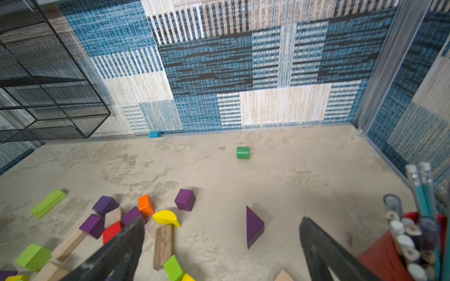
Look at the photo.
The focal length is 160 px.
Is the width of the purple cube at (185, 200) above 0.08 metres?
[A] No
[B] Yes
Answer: [A] No
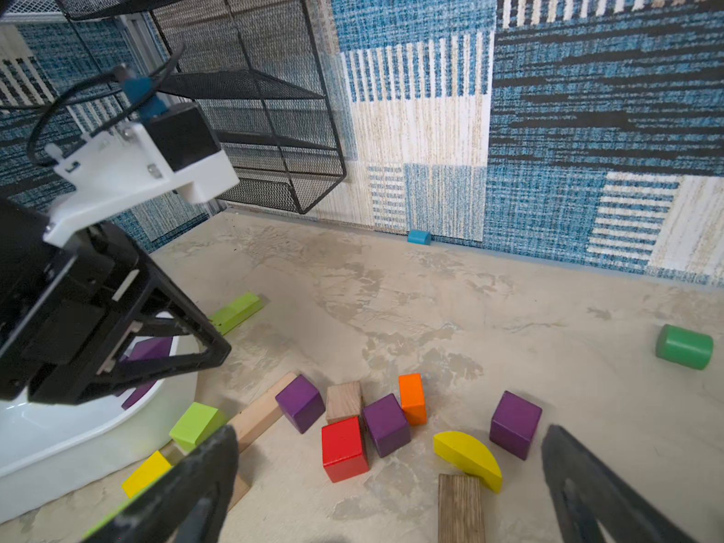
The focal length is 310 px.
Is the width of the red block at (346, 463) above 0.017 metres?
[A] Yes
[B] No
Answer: [A] Yes
